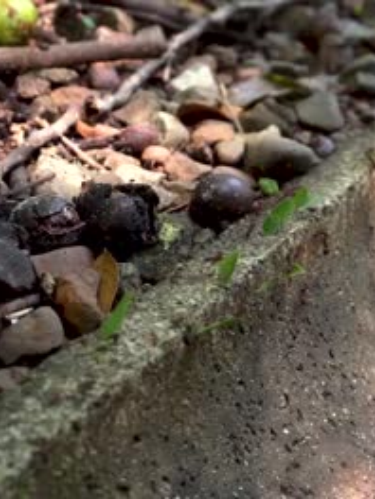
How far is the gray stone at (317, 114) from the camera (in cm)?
55.0
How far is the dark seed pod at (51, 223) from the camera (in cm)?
41.8
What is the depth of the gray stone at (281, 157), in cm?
49.8
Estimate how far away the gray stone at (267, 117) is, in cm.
53.2
